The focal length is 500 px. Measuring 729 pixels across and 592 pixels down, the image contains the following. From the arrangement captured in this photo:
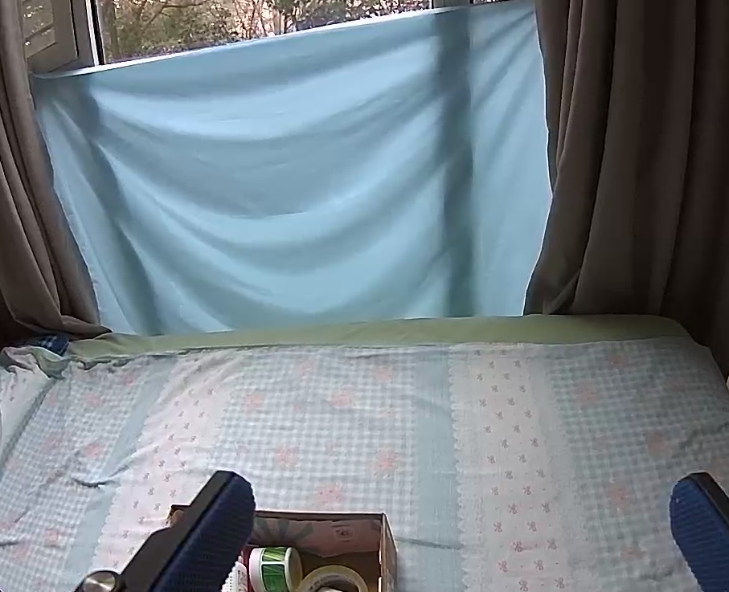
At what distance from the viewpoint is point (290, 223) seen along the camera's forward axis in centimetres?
117.7

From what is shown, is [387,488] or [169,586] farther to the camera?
[387,488]

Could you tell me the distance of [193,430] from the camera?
857 mm

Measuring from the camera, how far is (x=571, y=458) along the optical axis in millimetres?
671

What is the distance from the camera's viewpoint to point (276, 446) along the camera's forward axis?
0.80m

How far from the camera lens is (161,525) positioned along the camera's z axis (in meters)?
0.69

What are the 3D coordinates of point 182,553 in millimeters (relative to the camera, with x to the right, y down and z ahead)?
(-38, 48, 83)

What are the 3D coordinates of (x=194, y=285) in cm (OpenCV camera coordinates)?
(-47.0, -3.4, 130.7)

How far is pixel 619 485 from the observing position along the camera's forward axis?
2.001 ft

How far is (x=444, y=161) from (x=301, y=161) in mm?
324

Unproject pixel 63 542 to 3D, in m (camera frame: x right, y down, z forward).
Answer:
(-0.555, 0.403, 0.670)

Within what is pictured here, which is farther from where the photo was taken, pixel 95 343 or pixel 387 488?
pixel 95 343

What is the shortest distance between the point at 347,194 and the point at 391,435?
0.58 metres

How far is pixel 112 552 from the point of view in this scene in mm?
651

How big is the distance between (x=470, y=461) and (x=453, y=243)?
0.59m

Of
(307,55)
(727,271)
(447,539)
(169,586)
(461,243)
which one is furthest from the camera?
(461,243)

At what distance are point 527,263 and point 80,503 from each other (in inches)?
43.78

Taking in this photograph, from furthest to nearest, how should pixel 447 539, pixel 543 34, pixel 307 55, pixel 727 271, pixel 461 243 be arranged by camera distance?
pixel 461 243 → pixel 307 55 → pixel 727 271 → pixel 543 34 → pixel 447 539

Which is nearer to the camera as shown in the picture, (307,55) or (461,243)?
(307,55)

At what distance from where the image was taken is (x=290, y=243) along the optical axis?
1.21 m

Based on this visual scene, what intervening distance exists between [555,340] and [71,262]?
49.20 inches

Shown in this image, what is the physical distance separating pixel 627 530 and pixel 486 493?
0.21 metres

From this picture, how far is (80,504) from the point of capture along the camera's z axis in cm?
74.0
